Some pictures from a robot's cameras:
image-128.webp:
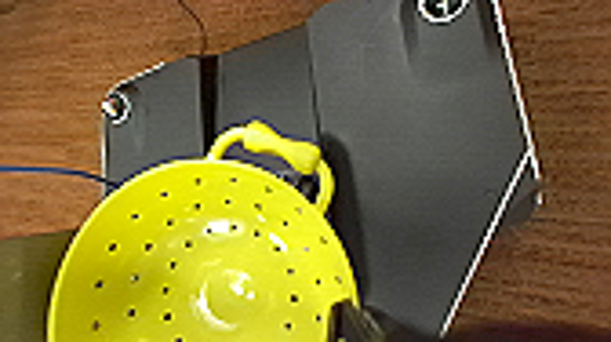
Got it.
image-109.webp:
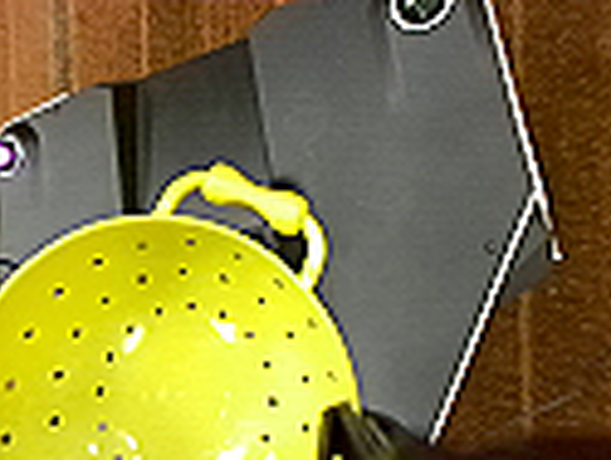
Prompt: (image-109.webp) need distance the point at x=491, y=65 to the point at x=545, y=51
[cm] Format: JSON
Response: {"result_cm": 30.9}

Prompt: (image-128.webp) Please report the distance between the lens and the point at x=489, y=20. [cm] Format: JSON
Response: {"result_cm": 36.9}

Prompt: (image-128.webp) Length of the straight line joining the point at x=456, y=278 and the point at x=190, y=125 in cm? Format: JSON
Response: {"result_cm": 42.6}

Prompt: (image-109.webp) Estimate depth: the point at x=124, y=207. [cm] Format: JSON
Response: {"result_cm": 50.6}

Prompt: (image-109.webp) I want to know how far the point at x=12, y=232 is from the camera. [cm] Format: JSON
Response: {"result_cm": 53.4}

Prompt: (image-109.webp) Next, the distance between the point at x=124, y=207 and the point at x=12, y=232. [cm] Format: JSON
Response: {"result_cm": 15.9}

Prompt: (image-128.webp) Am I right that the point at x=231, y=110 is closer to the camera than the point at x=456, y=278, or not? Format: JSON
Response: {"result": false}

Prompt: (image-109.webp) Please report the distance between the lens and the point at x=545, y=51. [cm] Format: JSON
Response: {"result_cm": 61.6}

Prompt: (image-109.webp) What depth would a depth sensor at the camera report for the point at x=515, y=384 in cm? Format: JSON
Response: {"result_cm": 62.9}

